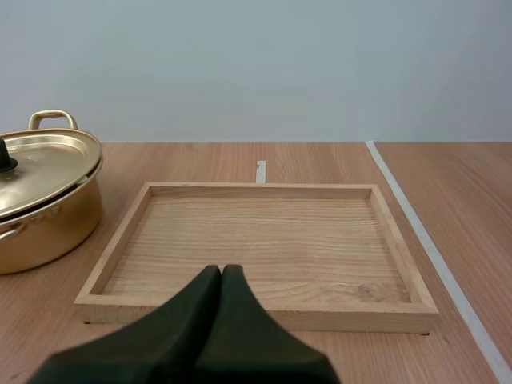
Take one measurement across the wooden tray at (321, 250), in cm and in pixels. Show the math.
Physical span: about 26.0 cm
Edges: (103, 252), (412, 259)
Apparent span = sqrt((412 - 103)^2 + (259 - 252)^2) = 309 px
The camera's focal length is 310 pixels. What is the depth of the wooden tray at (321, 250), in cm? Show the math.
Depth = focal length * physical span / apparent span = 310 * 26.0 / 309 = 26.1 cm
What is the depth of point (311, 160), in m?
0.435
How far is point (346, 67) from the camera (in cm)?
41.3
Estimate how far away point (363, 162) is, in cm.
42.8
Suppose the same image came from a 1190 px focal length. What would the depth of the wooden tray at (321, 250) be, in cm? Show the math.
Depth = focal length * physical span / apparent span = 1190 * 26.0 / 309 = 100.1 cm
